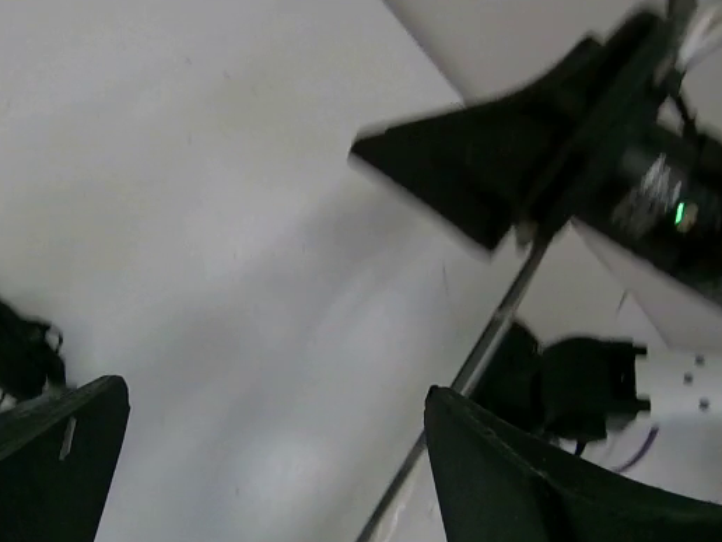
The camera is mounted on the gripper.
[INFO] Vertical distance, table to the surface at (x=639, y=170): 0.295 metres
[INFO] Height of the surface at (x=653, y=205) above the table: 0.292 metres
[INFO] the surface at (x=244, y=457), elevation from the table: 0.000 metres
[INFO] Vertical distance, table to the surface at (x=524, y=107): 0.288 metres
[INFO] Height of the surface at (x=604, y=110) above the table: 0.312 metres
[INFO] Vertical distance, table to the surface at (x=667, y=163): 0.303 metres
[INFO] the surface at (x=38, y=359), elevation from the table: 0.058 metres
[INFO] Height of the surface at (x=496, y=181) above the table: 0.269 metres
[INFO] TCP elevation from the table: 0.278 metres
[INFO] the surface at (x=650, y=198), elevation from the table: 0.293 metres
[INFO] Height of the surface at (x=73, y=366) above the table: 0.000 metres
